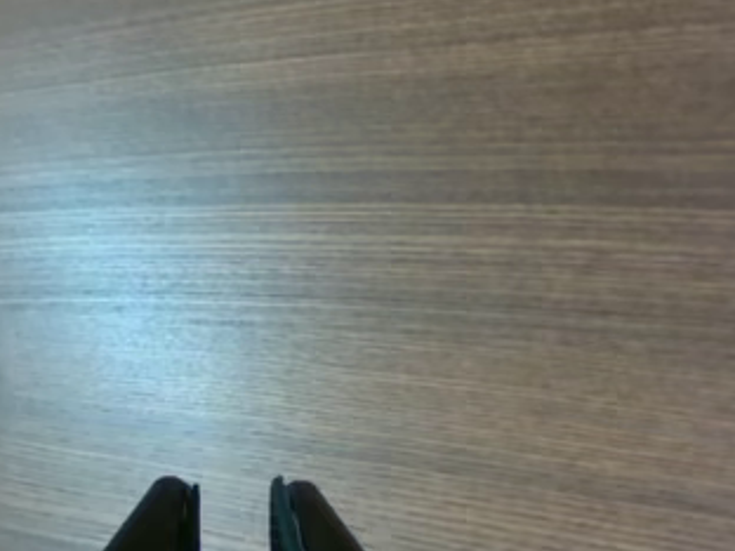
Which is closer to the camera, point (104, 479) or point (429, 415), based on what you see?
point (429, 415)

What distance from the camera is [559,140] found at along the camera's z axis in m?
0.298

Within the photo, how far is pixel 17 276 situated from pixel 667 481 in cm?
28.6

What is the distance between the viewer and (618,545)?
27.5 centimetres

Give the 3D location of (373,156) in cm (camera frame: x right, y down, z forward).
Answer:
(0.1, -4.9, 31.5)

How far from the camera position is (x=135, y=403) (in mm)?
327

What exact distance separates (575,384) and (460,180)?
0.280 feet

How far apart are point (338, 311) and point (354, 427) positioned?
0.148 feet

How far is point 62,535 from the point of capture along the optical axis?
0.328 m

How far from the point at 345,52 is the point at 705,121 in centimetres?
13.8

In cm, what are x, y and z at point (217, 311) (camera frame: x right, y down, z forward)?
(-6.5, 1.6, 32.4)

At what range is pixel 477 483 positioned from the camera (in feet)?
0.946

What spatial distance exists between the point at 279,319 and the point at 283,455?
54mm

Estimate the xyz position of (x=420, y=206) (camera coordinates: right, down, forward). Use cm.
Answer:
(1.9, -2.8, 30.8)

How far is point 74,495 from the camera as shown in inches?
12.96

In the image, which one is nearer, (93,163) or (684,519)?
(684,519)

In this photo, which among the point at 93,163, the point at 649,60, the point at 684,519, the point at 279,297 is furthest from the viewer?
the point at 93,163

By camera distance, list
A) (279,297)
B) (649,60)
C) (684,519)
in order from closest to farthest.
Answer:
1. (684,519)
2. (649,60)
3. (279,297)

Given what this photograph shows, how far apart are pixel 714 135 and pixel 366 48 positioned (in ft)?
0.437

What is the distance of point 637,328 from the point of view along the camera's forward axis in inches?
11.13

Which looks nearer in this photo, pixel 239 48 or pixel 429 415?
pixel 429 415

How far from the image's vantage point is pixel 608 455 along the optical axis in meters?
0.279

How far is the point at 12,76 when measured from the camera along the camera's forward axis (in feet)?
1.221
